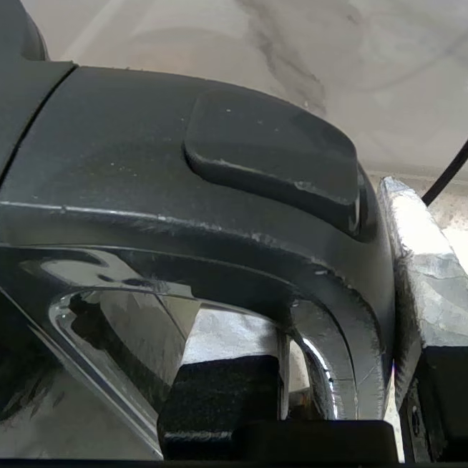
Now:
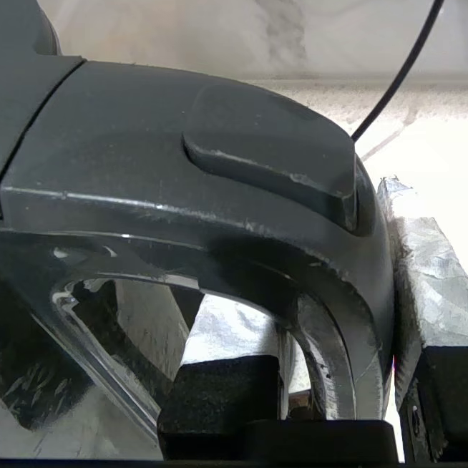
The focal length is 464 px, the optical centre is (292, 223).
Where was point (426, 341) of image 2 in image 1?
on the gripper
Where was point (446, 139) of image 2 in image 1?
out of view
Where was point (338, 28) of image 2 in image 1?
[367, 112]
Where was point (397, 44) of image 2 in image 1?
[437, 138]
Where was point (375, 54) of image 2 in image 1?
[409, 145]
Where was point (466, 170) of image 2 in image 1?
out of view
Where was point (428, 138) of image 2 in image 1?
[463, 248]
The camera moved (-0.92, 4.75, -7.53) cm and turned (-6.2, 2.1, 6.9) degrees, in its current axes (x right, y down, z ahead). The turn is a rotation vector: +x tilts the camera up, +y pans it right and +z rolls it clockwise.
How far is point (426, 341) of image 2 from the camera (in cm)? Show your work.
Match in image 1: it moves with the camera, so can't triangulate
Depth by eye ≈ 8.0 cm
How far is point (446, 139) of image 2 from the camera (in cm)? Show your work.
Match in image 1: out of view, so can't triangulate
Depth by eye ≈ 46.0 cm
